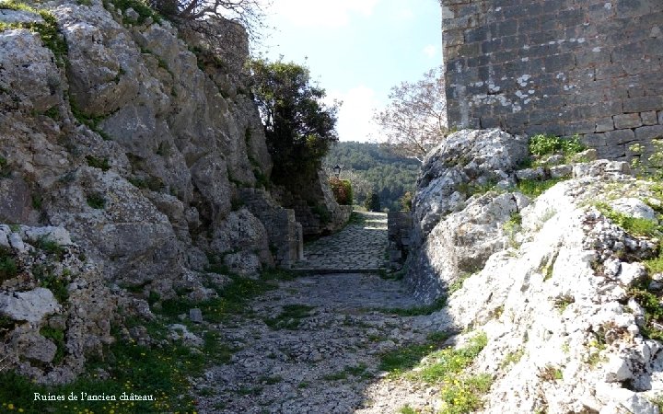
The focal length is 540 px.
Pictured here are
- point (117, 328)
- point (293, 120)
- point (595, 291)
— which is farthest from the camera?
point (293, 120)

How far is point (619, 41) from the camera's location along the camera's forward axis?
9953mm

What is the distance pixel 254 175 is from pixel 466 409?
467 inches

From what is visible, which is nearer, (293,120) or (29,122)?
(29,122)

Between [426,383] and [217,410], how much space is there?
2.09 meters

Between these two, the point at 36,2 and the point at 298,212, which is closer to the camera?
the point at 36,2

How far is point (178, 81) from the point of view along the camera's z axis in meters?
12.4

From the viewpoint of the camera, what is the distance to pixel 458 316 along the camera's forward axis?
23.8ft

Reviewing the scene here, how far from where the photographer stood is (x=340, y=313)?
28.7ft

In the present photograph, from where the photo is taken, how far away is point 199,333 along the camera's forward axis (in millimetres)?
7777

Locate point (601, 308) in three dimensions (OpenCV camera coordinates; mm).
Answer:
(1992, 750, 3990)

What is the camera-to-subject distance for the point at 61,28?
955 centimetres

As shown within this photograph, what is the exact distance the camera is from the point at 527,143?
1035cm

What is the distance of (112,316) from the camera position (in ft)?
20.9

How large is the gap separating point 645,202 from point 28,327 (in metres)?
5.74

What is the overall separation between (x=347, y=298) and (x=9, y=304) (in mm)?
6538

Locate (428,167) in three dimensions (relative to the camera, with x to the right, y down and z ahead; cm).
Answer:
(203, -82, 1130)

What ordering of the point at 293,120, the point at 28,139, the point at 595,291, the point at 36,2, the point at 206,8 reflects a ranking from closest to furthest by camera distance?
the point at 595,291
the point at 28,139
the point at 36,2
the point at 206,8
the point at 293,120

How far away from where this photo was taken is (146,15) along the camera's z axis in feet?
39.5

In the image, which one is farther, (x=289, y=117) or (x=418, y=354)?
(x=289, y=117)

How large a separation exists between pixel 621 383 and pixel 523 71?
8304 mm

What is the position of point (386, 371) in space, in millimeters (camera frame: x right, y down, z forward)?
(617, 1852, 6098)

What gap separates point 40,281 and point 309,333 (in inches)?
145
